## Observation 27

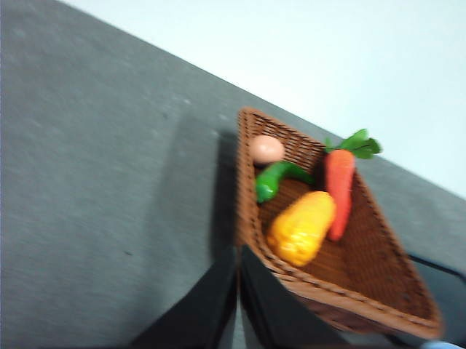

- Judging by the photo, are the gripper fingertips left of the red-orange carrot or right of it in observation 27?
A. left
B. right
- A
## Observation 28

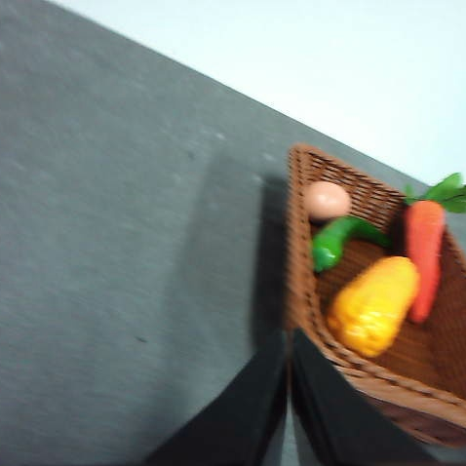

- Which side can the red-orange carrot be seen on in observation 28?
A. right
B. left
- A
